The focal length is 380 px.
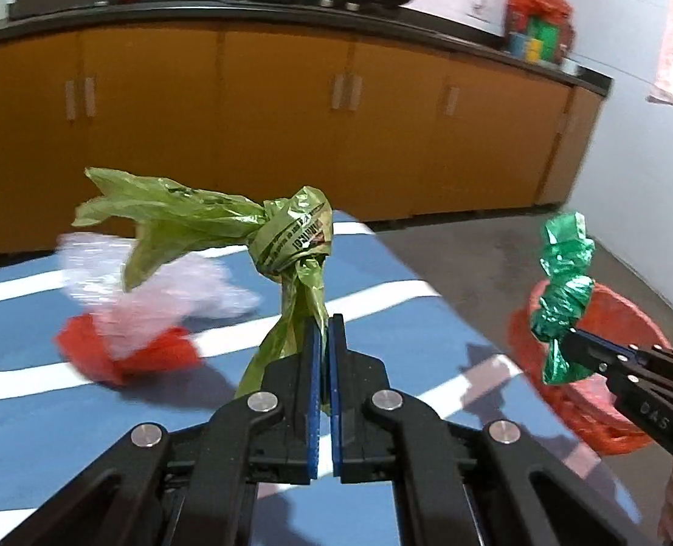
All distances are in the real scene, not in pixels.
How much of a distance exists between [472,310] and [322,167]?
676mm

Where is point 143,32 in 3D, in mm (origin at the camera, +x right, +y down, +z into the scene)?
(-477, -581, 693)

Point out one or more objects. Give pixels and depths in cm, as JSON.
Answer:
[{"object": "olive bag", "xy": [216, 226], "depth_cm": 14.3}]

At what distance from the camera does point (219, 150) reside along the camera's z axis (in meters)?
0.986

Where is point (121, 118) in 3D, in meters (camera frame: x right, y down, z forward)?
(-0.567, -0.393, 0.809)

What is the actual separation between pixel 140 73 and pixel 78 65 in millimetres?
178

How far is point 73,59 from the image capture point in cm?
64.9

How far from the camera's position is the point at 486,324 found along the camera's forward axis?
44.74 inches

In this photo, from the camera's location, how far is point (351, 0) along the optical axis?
1103 mm

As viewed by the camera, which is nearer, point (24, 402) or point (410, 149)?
point (24, 402)

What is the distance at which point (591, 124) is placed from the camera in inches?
61.81

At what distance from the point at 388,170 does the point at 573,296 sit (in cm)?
111.9

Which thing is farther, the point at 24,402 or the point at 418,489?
the point at 24,402

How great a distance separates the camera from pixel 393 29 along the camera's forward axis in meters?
0.934

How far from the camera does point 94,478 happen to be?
51 millimetres

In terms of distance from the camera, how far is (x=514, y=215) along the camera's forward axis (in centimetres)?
179.8

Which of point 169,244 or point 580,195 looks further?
point 580,195

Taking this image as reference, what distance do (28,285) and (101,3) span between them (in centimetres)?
125.4
